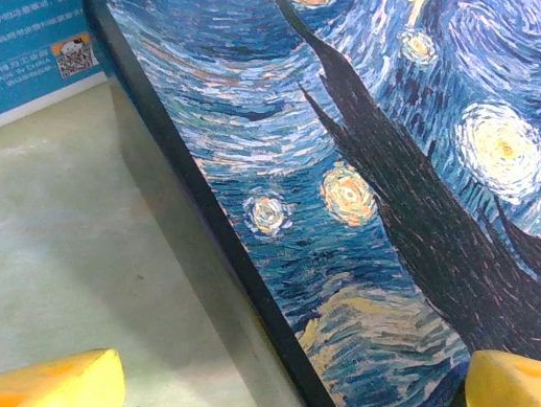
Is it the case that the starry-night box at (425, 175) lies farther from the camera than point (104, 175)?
No.
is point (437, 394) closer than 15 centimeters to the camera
Yes.
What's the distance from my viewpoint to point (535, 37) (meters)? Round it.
Point (535, 37) is at a depth of 0.14 meters.
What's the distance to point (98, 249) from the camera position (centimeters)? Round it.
Point (98, 249) is at a depth of 16 centimeters.
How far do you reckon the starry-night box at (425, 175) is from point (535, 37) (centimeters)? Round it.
Between the starry-night box at (425, 175) and point (535, 37), the distance is 8 centimeters.
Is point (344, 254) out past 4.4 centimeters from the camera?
Yes.
